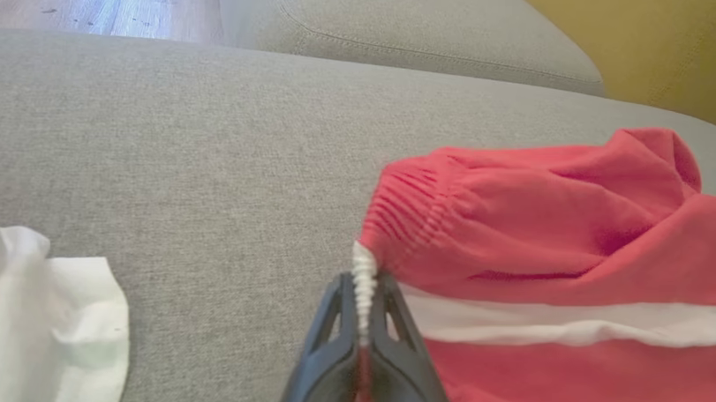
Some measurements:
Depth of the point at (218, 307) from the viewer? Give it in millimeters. The point at (218, 307) has a depth from the camera of 164 millimeters.
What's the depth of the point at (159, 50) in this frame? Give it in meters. The point at (159, 50) appears at a camera distance of 0.313 meters.
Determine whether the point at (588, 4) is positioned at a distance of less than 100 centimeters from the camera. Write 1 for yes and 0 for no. 1
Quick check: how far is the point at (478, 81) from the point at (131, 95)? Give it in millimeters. The 3D distance between the point at (478, 81) and the point at (131, 95) comes to 309 millimeters.
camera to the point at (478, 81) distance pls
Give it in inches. The point at (478, 81) is at a depth of 17.0 inches.
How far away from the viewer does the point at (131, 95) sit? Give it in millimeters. The range from the camera to the point at (131, 95) is 256 millimeters.
